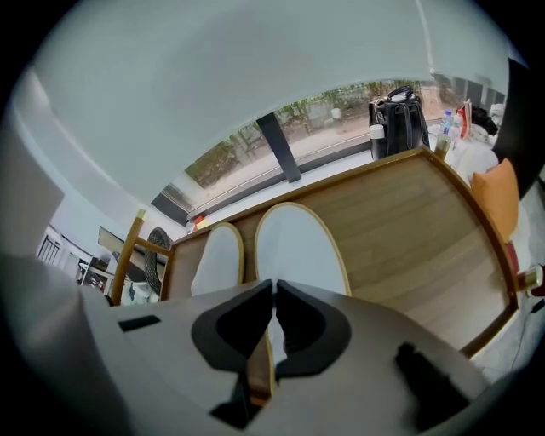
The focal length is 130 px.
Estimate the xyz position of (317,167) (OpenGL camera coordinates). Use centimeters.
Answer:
(22.9, 28.0, -66.1)

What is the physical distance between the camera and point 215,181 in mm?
910

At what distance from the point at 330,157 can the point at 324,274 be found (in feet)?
2.209

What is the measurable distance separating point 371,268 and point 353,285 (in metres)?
0.029

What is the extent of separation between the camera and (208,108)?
13.19 inches

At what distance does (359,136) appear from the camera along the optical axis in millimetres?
583

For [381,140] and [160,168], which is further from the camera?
[160,168]

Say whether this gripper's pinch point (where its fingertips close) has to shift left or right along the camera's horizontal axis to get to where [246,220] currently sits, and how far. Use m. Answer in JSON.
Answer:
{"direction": "left", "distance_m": 0.049}

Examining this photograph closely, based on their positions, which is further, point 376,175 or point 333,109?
point 333,109

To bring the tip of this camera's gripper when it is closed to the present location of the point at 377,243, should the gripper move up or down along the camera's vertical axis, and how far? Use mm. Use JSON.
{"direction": "up", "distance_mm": 22}

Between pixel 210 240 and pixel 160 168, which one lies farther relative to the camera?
pixel 160 168

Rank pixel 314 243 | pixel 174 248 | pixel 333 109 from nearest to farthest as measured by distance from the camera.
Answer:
pixel 314 243
pixel 174 248
pixel 333 109

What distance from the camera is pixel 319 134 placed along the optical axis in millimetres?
705

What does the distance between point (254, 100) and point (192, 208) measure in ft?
3.151

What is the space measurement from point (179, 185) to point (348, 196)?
118.1cm

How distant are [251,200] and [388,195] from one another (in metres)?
0.678

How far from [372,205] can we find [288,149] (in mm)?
493

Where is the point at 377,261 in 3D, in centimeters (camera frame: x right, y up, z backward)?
(11.9, -5.0, -12.3)

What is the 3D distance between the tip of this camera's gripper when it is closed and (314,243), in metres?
0.068

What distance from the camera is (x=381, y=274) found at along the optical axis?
11.4 cm

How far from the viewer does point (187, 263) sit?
264mm

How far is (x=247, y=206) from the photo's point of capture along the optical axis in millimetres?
741

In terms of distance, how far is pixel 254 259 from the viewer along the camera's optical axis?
0.198 m

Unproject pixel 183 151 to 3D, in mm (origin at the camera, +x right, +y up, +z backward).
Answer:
(-387, 283, -439)

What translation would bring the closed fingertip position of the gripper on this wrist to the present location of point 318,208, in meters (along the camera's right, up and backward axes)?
(0.073, 0.068, -0.084)

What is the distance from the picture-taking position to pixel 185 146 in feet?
1.398

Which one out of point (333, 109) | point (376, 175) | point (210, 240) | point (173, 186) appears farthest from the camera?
point (173, 186)
